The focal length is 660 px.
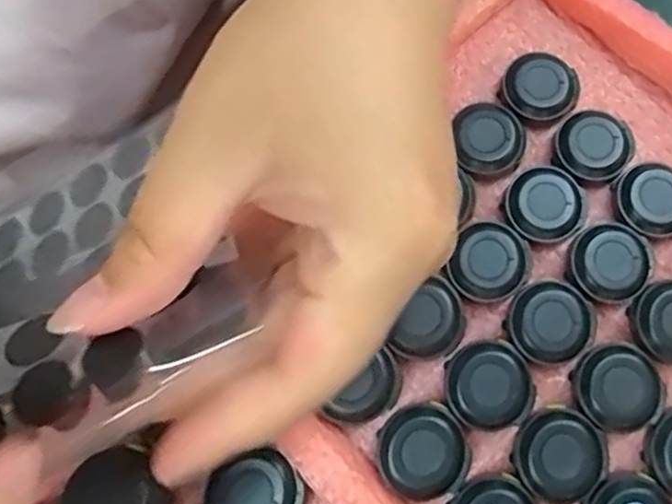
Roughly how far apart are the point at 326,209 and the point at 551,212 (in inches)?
4.77

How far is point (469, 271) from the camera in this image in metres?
0.236

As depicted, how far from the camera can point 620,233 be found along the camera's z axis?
9.09 inches

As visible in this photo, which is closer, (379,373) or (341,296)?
(341,296)

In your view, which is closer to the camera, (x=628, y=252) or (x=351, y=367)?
(x=351, y=367)

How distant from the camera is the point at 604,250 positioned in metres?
0.229

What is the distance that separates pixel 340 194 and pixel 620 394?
0.137 meters

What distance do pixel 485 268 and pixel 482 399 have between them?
44mm

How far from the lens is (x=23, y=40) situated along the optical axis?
232 millimetres

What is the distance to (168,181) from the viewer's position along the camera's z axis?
0.514 feet

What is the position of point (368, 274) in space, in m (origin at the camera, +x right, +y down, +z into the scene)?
(0.008, 0.004, 0.142)

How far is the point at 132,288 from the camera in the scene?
0.529ft

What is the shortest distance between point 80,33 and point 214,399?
14.7 centimetres

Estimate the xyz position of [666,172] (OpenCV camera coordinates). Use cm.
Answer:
(12.6, -2.9, 23.1)

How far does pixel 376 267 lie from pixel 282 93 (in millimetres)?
45

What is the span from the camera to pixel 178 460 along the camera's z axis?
0.170 metres

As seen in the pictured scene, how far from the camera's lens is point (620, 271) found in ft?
0.740

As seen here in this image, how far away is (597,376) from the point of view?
0.729 ft

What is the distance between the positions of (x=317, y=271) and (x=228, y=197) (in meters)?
0.026

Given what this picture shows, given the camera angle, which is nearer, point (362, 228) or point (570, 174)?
point (362, 228)

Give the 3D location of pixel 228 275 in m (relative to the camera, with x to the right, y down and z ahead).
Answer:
(-0.026, 0.005, 0.181)
